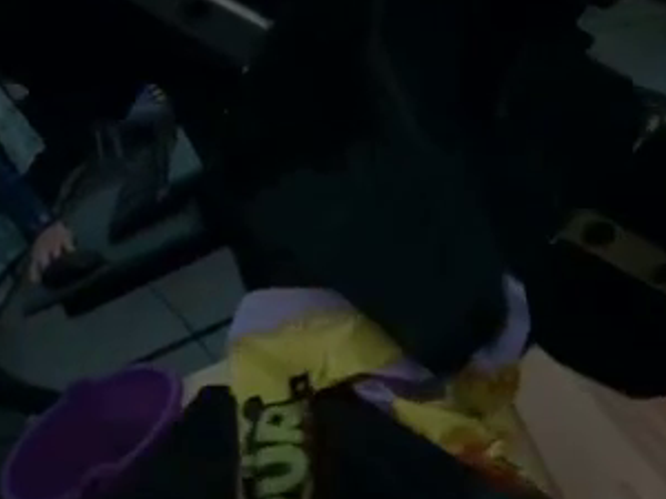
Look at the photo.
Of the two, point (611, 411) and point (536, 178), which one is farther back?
Point (611, 411), it's more distant.
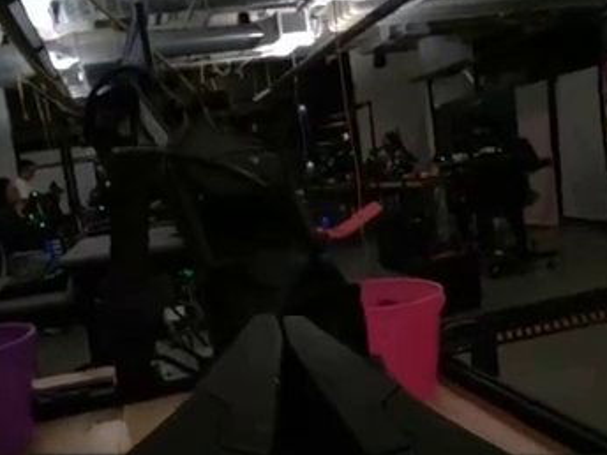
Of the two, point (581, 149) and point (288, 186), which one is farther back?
Point (581, 149), it's more distant.
